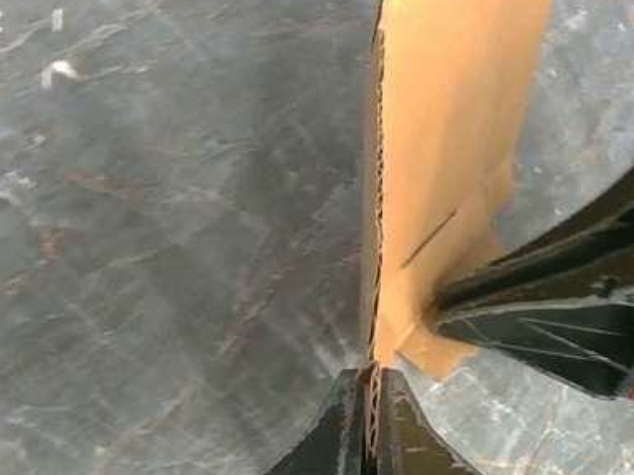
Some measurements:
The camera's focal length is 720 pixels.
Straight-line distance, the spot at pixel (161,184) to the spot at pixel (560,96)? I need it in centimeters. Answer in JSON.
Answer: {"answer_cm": 22}
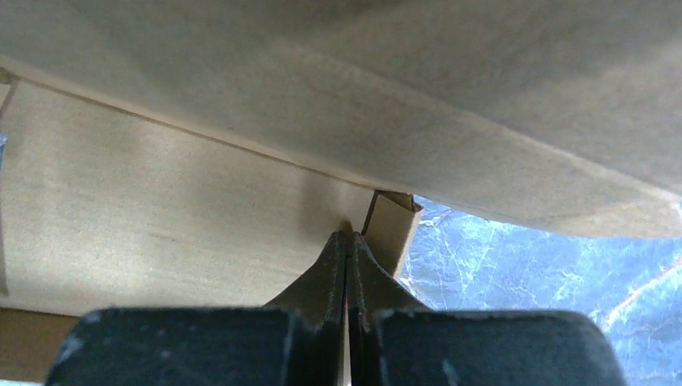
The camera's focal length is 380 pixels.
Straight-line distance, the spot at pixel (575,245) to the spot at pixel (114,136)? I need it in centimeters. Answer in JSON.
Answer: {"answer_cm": 20}
